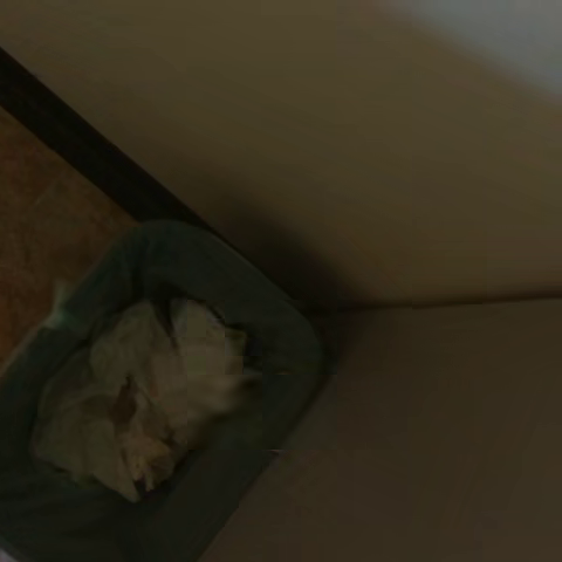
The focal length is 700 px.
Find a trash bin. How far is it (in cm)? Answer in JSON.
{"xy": [42, 518], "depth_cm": 78.2}
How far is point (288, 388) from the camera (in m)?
0.766
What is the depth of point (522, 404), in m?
0.419
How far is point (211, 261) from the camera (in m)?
0.776
